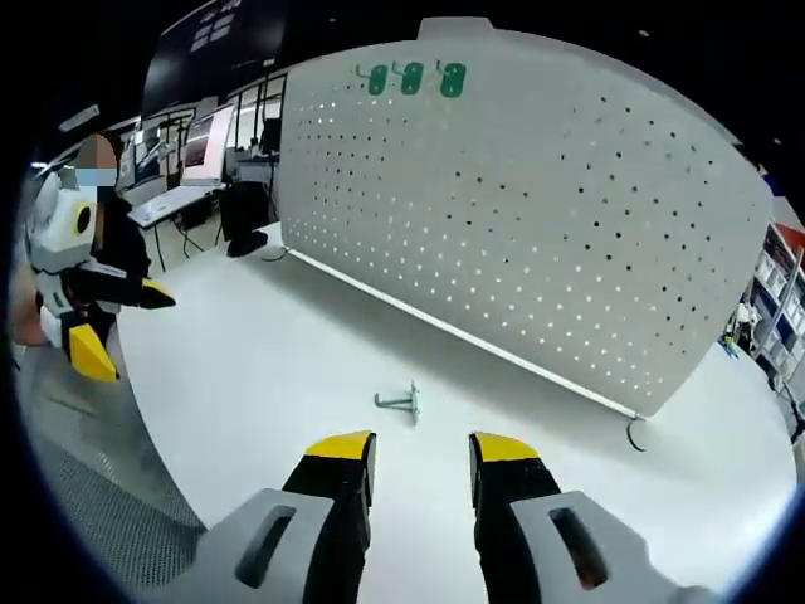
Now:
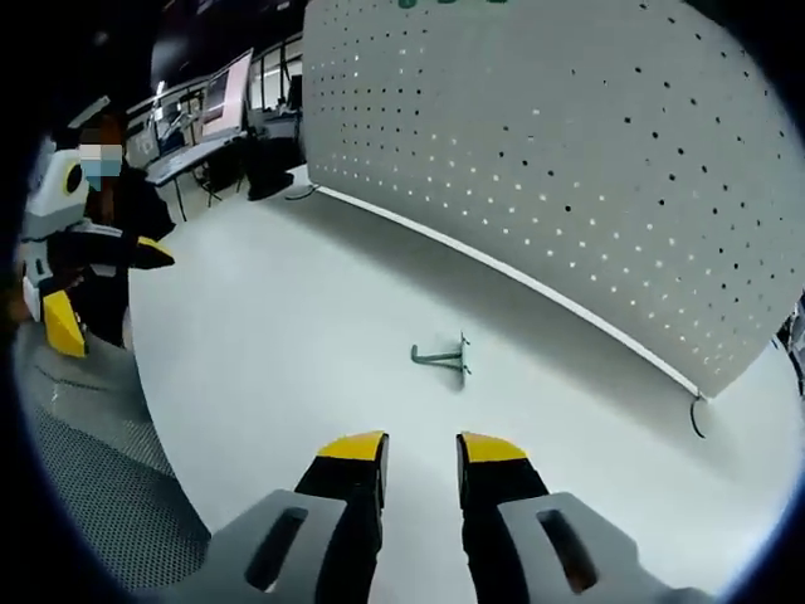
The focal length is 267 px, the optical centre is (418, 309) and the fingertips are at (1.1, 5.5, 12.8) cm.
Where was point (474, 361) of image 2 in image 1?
[423, 404]
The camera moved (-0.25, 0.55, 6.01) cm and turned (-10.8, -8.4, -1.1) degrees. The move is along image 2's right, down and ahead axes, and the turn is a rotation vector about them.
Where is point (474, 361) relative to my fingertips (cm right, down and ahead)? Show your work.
Match in image 1: (423, 404)
Lens distortion: too large to triangulate
Depth by eye: about 20.9 cm
Right of the camera: about 4.5 cm
Down from the camera: about 4.2 cm
Offset = (right, down, depth) - fingertips = (4.5, 4.2, 20.9) - (1.1, 5.5, 12.8) = (3.4, -1.3, 8.1) cm
Would closing now pinch that exact spot? no
